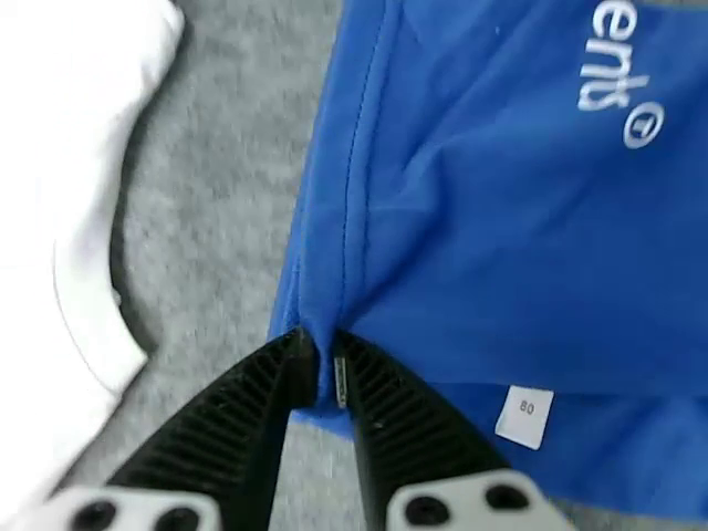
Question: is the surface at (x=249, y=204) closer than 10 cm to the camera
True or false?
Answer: False.

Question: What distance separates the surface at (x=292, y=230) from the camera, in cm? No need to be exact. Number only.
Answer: 17

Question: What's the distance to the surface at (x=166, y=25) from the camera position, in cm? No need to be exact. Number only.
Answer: 15

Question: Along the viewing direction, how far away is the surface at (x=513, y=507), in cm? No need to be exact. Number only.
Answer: 7

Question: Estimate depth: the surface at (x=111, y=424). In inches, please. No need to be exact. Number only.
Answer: 8

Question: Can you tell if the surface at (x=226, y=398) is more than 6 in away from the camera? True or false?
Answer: False.

